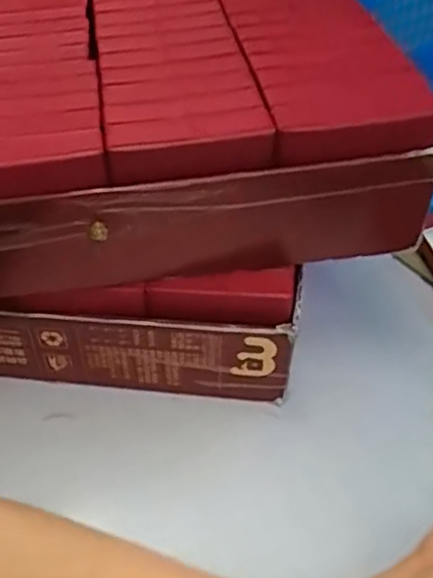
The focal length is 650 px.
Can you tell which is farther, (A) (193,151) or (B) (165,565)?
(A) (193,151)

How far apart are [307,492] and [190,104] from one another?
0.865ft

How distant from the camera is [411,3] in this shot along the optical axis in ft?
2.121

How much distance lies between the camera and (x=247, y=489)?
451 mm

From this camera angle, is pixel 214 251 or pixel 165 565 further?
pixel 214 251

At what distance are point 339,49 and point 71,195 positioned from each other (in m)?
0.197

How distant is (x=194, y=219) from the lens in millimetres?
374

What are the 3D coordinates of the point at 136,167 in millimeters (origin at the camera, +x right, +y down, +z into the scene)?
(-44, -65, 348)

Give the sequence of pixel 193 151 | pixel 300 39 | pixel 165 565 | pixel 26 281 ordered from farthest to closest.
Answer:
pixel 300 39
pixel 26 281
pixel 193 151
pixel 165 565

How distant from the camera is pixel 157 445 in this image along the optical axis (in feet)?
1.477

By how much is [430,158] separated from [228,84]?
120mm

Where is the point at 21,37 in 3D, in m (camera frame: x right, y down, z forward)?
(-0.137, -0.176, 0.448)

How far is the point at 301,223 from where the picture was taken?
0.395 metres

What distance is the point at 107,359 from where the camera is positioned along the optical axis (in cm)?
44.0

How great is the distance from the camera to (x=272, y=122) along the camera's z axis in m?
0.358

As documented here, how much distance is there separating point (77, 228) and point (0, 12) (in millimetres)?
221

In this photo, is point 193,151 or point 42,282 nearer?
point 193,151

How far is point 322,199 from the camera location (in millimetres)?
383

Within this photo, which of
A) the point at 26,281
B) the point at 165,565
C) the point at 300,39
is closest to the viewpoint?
the point at 165,565

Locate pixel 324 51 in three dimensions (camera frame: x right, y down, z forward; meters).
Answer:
(0.065, -0.146, 0.422)

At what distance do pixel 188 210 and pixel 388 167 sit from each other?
0.367 ft

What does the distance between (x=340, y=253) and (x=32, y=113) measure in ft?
0.671

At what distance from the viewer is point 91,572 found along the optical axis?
263 mm
